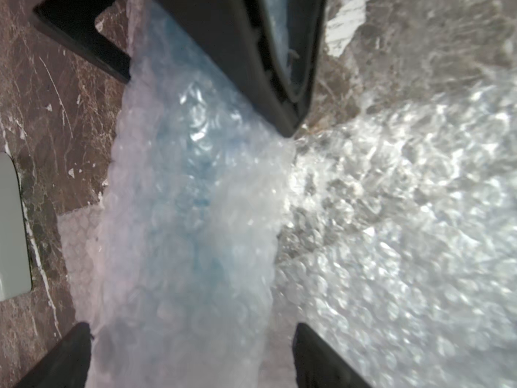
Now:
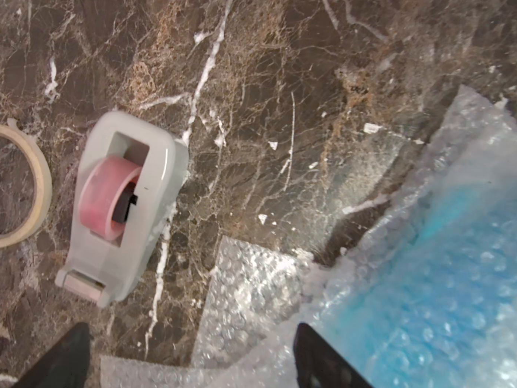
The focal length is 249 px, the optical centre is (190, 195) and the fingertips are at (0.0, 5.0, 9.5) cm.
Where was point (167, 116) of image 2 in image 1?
out of view
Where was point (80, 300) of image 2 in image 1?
[14, 315]
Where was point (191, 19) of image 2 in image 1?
out of view
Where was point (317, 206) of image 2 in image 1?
[98, 131]
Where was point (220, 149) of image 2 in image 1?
[25, 140]
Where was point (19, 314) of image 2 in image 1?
out of view
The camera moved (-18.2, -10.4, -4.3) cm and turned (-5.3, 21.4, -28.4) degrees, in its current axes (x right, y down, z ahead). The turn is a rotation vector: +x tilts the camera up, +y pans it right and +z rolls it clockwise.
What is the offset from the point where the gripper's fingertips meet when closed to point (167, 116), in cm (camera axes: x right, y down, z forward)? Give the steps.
Same point in image 1: out of view, so can't triangulate
Depth by eye ≈ 18.7 cm
Right of the camera ≈ -1.8 cm
Down from the camera ≈ -5.5 cm
From the fingertips = (right, down, depth) − fingertips = (-1.8, -5.5, 18.7) − (0.0, 5.0, 9.5) = (-1.8, -10.5, 9.2) cm
If I closed now, would that point be between the fingertips? no
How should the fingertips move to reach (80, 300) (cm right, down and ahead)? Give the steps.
Same point in image 1: (14, 315)
Lens distortion: small
Without the rotation = (14, 315) rotated by (5.3, -21.4, 28.4) degrees = (-235, 169)
Parallax in x = -235 − 80 = -315 px
Pixels from centre = -235 − 190 = -425 px
Depth = (focal length × move right − pixels from centre × move ahead) / parallax = (249 × (-18.2) − (-425) × (-4.3)) / (-315) = (-4531.8 − 1827.5) / (-315) = -6359.3 / (-315) = 20.2 cm
Right of the camera ≈ -9.0 cm
Down from the camera ≈ 8.0 cm
From the fingertips = (right, down, depth) − fingertips = (-9.0, 8.0, 20.2) − (0.0, 5.0, 9.5) = (-9.0, 3.0, 10.7) cm
If I closed now, would that point be between the fingertips? no
